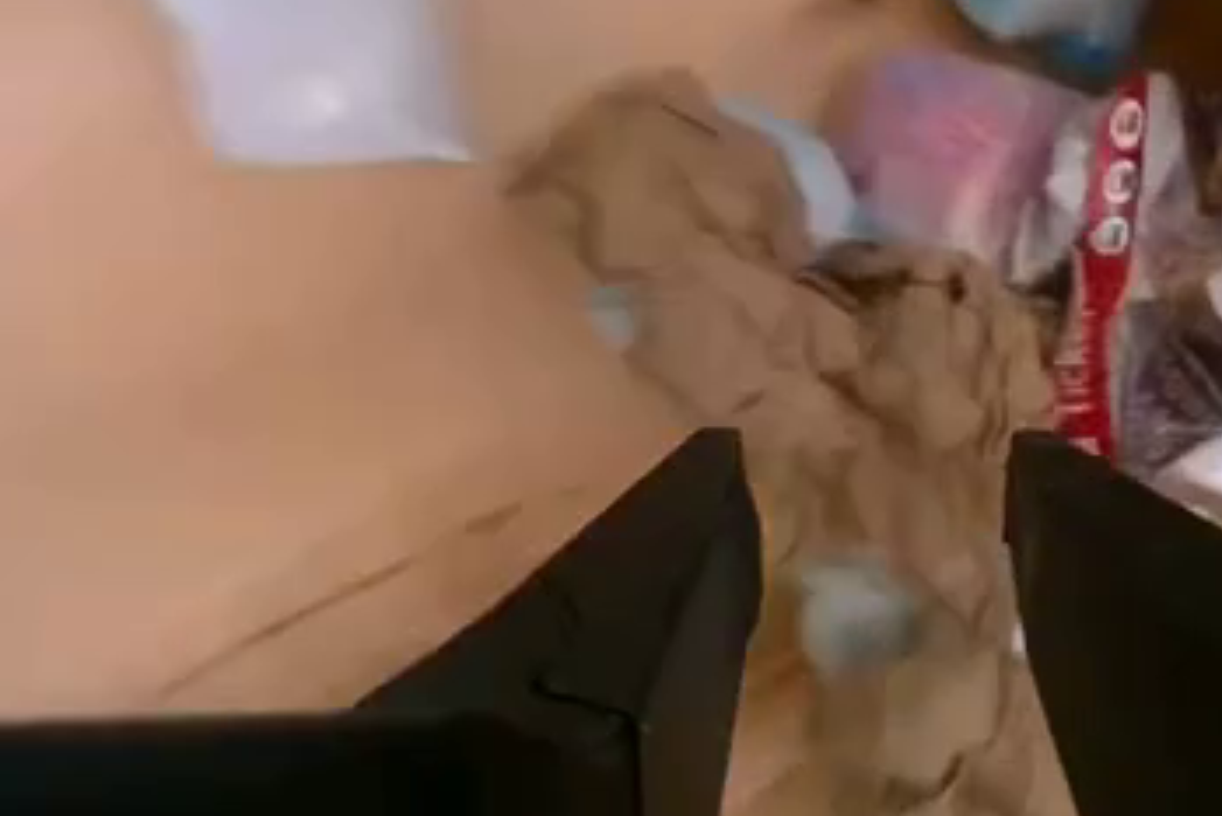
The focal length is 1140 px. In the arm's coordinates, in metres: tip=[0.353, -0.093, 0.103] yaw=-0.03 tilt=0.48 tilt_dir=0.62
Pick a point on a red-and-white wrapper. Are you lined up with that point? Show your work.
Red-and-white wrapper: at (1101, 274)
Where the gripper would land: (714, 403)
Gap right in the image ≈ 0.055 m
Gap up in the image ≈ 0.018 m
Image right, in the arm's axes = (cos(yaw), sin(yaw)) = (cos(-0.03), sin(-0.03)) = (1.000, -0.030)
Image up, in the arm's axes = (-sin(yaw), cos(yaw)) = (0.030, 1.000)
Move = gap right × image right + gap up × image up = 0.055 × (1.000, -0.030) + 0.018 × (0.030, 1.000) = (0.056, 0.016) m
Target = tip + move = (0.353, -0.093) + (0.056, 0.016) = (0.409, -0.077) m
Distance to move = √(0.056² + 0.016²) = 0.058 m
Lined up (within 0.02 m)? 0.058 ≥ 0.02, so no
